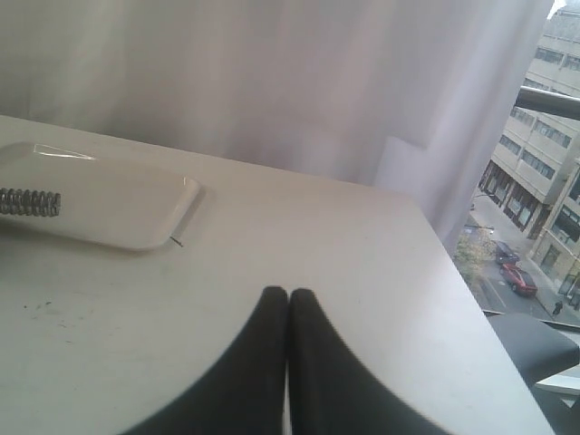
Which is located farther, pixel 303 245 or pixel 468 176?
pixel 468 176

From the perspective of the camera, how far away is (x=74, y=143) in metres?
0.678

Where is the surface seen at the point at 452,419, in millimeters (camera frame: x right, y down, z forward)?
(118, 159, 325)

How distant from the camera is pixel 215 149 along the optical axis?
752 mm

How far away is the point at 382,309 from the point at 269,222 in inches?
7.12

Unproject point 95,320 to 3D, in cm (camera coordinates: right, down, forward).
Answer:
(-15.6, 9.9, 36.4)

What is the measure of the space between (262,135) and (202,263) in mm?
333

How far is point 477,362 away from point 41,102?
731 millimetres

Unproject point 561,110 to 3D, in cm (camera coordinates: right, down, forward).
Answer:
(68.5, -22.2, 113.3)

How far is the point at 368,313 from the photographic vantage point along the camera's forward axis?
41.7cm

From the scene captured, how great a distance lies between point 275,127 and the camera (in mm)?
727

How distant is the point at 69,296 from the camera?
15.15 inches

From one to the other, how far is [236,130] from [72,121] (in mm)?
276

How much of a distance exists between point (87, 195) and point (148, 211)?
0.265 feet

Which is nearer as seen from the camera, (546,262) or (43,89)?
(43,89)

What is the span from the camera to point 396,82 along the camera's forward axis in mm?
683

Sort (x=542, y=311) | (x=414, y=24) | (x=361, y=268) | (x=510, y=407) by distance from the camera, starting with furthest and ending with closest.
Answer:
(x=542, y=311), (x=414, y=24), (x=361, y=268), (x=510, y=407)

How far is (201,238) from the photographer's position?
492mm

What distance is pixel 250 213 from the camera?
559 millimetres

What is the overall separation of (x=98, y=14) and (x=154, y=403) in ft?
1.919

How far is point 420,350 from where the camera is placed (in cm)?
38.4

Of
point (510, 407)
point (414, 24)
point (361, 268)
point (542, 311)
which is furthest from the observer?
point (542, 311)

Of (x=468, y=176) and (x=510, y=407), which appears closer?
(x=510, y=407)
